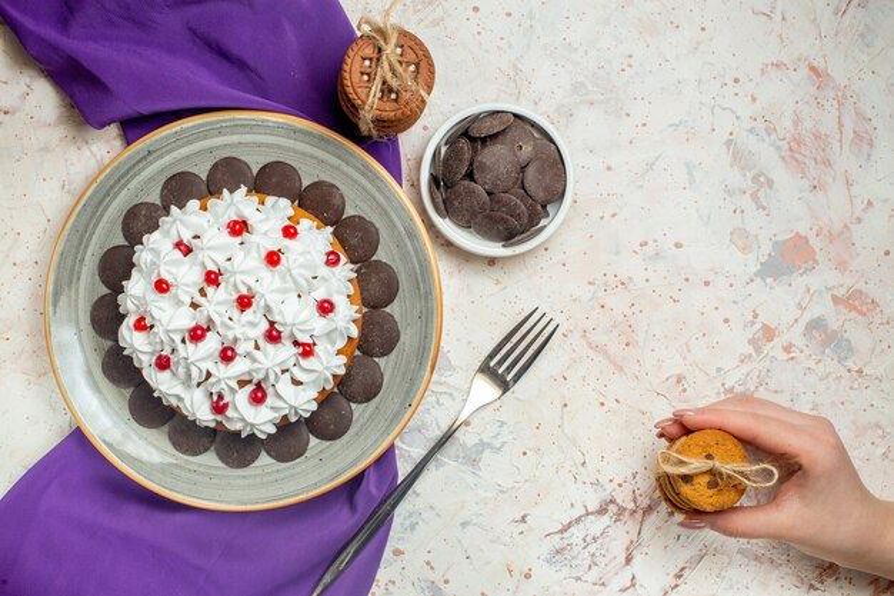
[request] Ignore everything else; how wide is the white ceramic bowl? Reply in plain English.
[reply] For the white ceramic bowl, the width is 8.3 centimetres.
[request] Estimate the distance between the camera and the white ceramic bowl. Reply in plain English.
[reply] The white ceramic bowl sits 66.9 centimetres from the camera.
